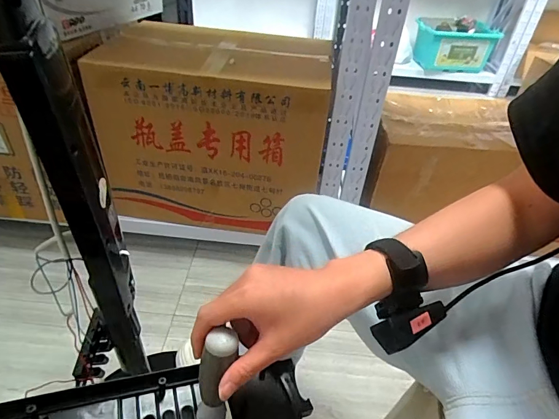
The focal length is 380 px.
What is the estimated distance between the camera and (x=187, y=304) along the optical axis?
1.113 meters

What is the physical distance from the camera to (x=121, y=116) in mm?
983

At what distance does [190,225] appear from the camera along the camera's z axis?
46.69 inches

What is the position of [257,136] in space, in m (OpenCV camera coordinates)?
(-0.054, -0.183, 0.954)

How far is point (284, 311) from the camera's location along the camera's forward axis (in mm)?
309

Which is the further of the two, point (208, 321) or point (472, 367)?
point (472, 367)

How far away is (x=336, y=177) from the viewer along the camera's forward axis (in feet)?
3.329

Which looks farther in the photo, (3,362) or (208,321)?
(3,362)

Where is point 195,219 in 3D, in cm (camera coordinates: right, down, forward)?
(-25.7, 2.9, 116.7)

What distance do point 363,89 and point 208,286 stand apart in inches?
28.18

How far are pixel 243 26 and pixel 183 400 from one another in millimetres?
2647

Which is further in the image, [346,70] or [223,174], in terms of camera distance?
[223,174]

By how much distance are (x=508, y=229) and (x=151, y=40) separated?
106.2 centimetres

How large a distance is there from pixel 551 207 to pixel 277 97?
631mm

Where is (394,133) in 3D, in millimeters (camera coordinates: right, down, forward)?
(305, -202, 1019)

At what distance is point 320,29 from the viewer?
2.513m

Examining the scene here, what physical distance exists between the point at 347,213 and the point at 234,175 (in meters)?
0.527

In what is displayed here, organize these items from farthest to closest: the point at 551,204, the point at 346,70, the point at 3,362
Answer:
the point at 3,362 > the point at 346,70 > the point at 551,204

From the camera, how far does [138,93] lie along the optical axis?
36.28 inches

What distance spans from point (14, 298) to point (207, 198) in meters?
0.645

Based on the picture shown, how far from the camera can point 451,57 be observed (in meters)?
2.411

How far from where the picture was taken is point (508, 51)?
236.4 cm

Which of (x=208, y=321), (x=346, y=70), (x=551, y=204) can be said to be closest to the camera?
(x=208, y=321)
